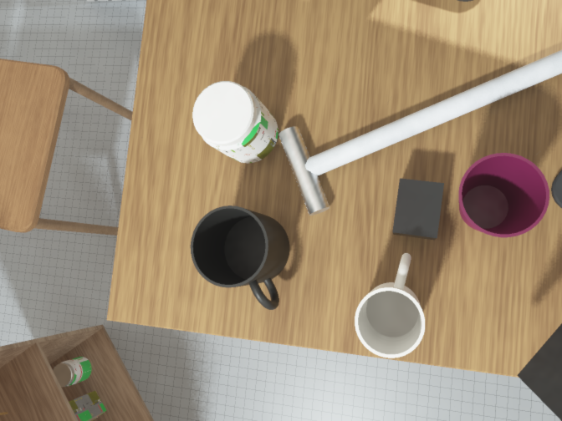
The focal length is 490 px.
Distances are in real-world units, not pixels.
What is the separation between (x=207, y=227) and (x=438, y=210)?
0.854ft

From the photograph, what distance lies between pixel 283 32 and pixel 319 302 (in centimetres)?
35.6

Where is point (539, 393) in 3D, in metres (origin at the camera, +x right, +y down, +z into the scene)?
(0.213, 0.151, 0.396)

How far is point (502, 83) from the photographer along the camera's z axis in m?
0.551

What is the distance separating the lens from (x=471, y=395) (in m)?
1.383

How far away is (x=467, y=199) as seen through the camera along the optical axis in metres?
0.568

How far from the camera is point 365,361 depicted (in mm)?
1464

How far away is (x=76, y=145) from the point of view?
1.784 m

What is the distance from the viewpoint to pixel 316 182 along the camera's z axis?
59.7 cm

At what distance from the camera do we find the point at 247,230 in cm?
63.0

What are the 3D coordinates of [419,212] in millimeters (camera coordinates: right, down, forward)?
(153, 2, 538)

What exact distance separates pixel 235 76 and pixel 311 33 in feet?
0.378

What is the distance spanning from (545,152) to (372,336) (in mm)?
291

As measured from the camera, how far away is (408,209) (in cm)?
54.1

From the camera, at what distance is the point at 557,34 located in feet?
1.854

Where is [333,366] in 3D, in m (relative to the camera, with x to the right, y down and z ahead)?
(0.159, 0.475, 1.486)
